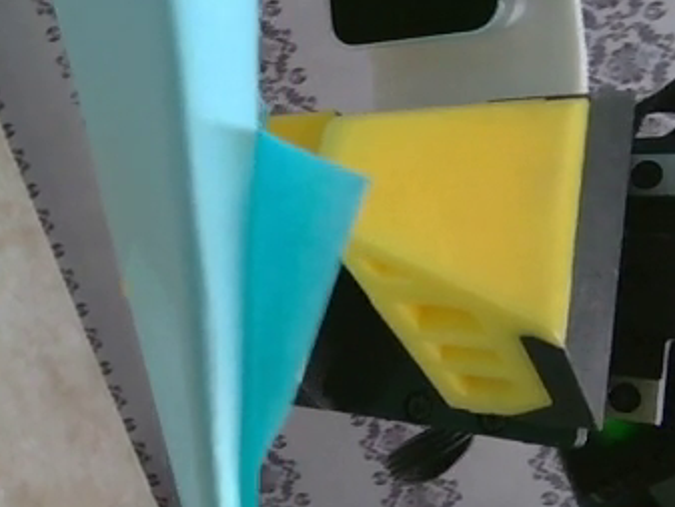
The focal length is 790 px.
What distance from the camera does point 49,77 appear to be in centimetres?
67.6

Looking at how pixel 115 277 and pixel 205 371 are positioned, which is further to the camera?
pixel 115 277

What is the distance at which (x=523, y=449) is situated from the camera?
696mm

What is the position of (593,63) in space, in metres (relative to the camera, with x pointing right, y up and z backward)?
(0.193, 0.144, -0.640)

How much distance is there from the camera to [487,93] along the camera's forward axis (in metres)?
0.179

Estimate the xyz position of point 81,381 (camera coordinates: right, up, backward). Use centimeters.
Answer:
(-20.4, -10.2, -60.4)

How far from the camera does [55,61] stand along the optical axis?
67.5 cm

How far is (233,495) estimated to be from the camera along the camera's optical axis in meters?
0.054

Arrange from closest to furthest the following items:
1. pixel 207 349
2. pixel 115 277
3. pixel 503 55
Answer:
pixel 207 349, pixel 503 55, pixel 115 277

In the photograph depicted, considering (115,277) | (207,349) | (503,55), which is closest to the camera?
(207,349)

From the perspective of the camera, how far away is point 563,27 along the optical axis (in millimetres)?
174

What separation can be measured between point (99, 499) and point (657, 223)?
1.689 ft

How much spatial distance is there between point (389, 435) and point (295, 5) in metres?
0.375

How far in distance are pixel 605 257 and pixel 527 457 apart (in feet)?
1.987

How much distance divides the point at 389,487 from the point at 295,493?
0.084 m

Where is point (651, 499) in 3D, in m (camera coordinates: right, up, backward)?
(0.092, -0.073, -0.240)

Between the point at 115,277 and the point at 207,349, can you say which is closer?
the point at 207,349

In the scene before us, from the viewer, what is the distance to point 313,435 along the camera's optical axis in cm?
70.1

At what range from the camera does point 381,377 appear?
0.174 metres

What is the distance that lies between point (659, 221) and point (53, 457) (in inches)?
18.83

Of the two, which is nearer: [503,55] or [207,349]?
[207,349]

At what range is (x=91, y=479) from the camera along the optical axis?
22.32 inches
